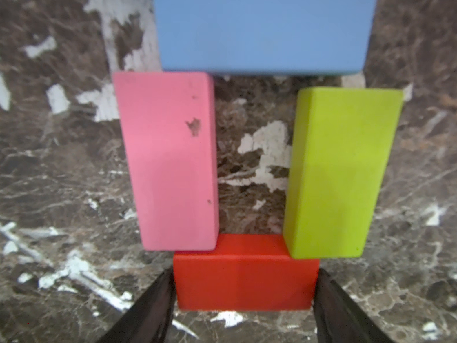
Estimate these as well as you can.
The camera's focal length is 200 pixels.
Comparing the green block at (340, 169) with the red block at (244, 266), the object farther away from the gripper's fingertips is the green block.
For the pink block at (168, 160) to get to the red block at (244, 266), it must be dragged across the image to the right.
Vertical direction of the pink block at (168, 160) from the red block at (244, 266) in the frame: up
